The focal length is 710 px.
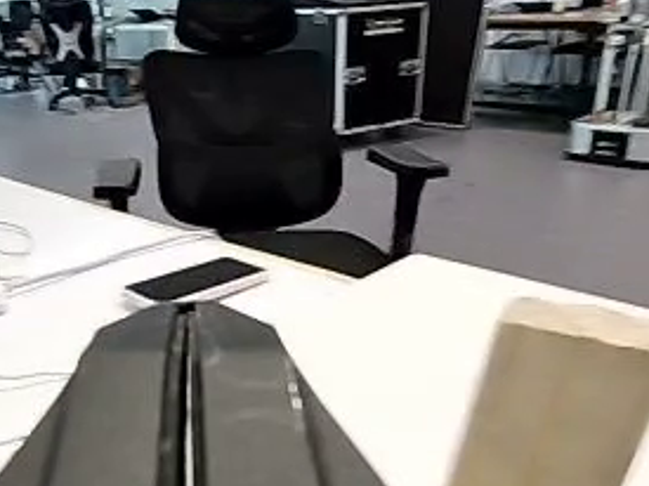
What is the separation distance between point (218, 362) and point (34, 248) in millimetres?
686

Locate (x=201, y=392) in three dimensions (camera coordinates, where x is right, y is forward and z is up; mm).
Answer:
(-12, 71, -15)

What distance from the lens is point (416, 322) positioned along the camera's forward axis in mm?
583

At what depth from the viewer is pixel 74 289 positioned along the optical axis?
60.7 centimetres

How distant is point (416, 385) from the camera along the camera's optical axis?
0.495 meters

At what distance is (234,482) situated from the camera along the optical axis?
61 millimetres

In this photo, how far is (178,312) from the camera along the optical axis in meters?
0.089

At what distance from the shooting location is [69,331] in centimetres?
53.1

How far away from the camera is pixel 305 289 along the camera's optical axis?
2.091ft

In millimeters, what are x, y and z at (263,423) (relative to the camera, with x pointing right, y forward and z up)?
(-6, 68, -17)

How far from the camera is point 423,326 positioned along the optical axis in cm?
57.9

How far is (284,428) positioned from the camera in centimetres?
6.8

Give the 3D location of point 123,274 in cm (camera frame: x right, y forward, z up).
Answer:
(-18.6, 64.6, -3.0)
